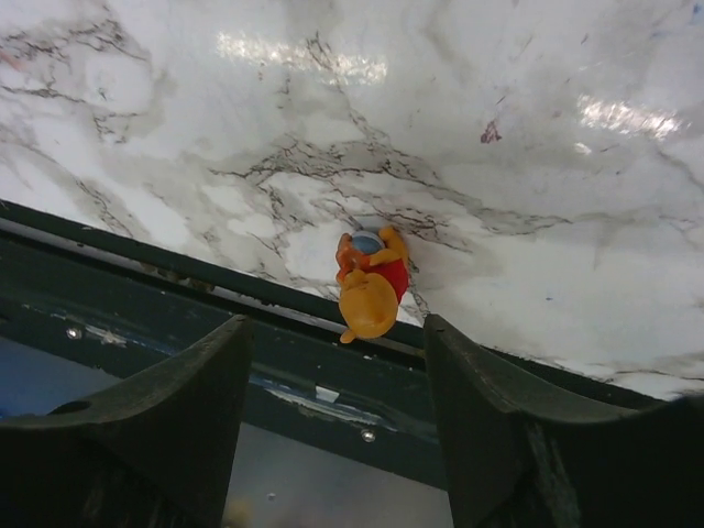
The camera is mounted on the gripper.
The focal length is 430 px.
Pixel (144, 111) sits 19.5 centimeters from the camera.
In this image, the depth of pixel (450, 79) is roughly 15.1 centimeters.
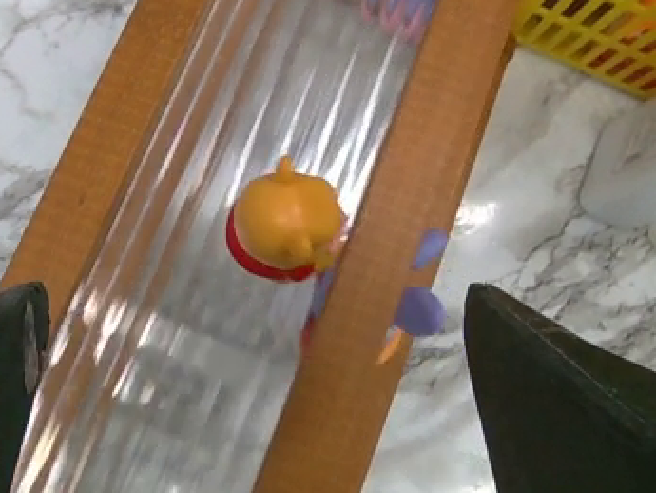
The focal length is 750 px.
Pixel (620, 185) sits 50.2 centimeters from the camera.
In this image, the depth of pixel (542, 101) is roughly 56.4 centimeters.
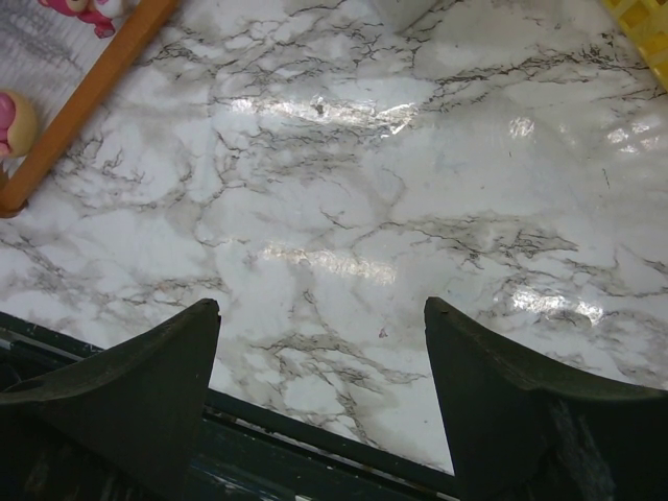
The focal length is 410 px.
Pixel (3, 213) sits 41.2 centimeters from the camera.
In this image, the depth of pixel (309, 419) is roughly 37.6 centimeters.
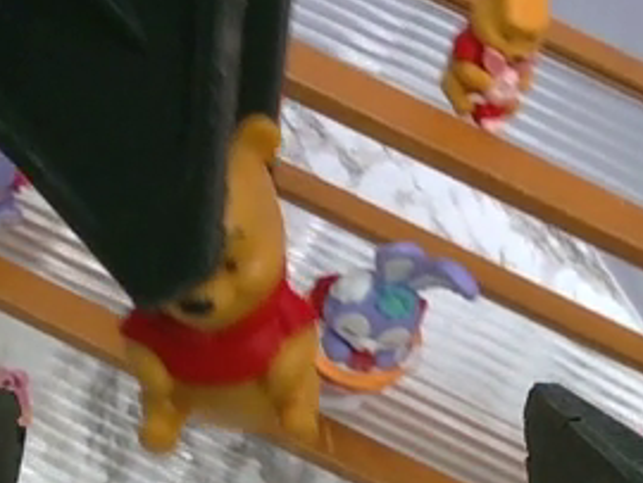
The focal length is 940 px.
Pixel (241, 300) sits 13.5 centimeters from the camera.
In this image, the depth of pixel (170, 174) is roughly 11.8 centimeters.
